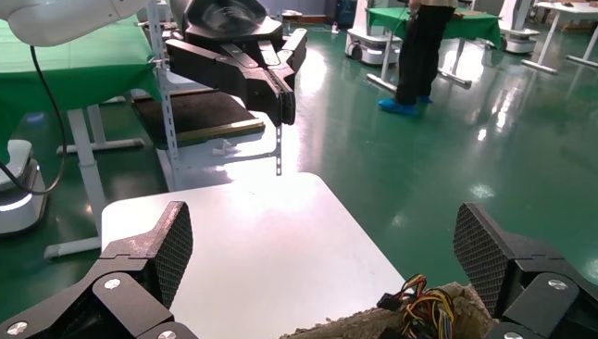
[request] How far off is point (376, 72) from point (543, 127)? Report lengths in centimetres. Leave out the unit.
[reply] 174.2
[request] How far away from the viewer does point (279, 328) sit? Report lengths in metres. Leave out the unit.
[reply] 0.711
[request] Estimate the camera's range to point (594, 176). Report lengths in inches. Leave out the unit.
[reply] 107.6
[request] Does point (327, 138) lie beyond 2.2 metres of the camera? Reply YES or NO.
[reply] YES
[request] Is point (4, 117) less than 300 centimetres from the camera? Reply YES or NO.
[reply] YES
